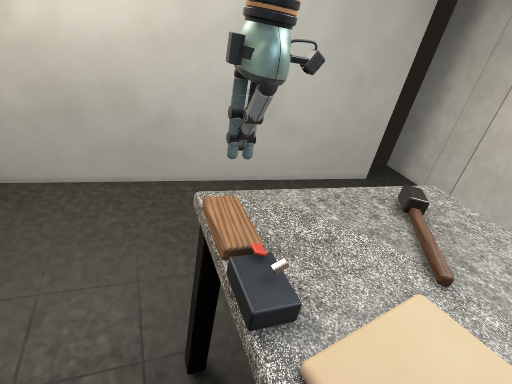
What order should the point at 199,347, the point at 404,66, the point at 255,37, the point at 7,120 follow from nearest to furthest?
the point at 255,37, the point at 199,347, the point at 7,120, the point at 404,66

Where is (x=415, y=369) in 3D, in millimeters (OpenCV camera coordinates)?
(233, 260, 443)

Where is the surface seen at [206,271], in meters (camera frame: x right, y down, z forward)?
(-0.142, 0.228, 0.868)

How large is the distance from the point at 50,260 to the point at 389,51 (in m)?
2.69

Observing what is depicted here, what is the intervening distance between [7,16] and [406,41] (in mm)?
2629

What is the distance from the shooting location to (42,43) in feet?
5.34

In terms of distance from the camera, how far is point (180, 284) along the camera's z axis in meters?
1.47

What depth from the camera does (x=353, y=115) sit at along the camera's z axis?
2.61m

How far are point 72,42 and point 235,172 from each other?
53.08 inches

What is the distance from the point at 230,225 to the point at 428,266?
478 millimetres

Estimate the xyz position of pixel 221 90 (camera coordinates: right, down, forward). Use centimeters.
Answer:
(-23.9, -70.3, 209.8)

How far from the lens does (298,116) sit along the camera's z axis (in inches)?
95.41

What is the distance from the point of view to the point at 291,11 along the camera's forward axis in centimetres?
31.2

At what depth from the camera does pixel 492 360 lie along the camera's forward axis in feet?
1.58

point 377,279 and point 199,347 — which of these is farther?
point 199,347

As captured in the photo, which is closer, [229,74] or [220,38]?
[220,38]

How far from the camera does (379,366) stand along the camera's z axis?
0.44m

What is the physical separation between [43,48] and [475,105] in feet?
10.59

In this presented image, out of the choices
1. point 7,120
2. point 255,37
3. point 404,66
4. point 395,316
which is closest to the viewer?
point 255,37

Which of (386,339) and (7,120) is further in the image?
(7,120)

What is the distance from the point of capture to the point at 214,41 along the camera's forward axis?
1.92 m

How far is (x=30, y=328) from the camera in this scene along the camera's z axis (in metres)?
1.16

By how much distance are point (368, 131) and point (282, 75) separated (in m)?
2.67
